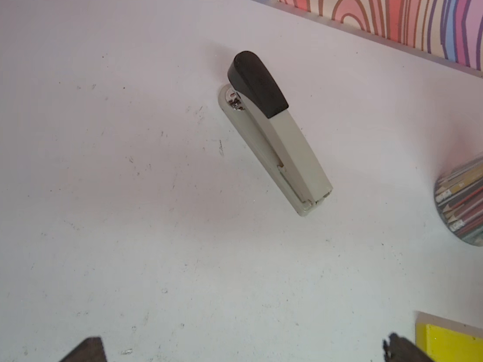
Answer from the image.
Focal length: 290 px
1. What would the grey stapler measure tip to tip? I need it in m. Leave out the unit.
0.138
2. I want to know how far the grey stapler is from the camera. I need it in m. Leave out the unit.
0.260
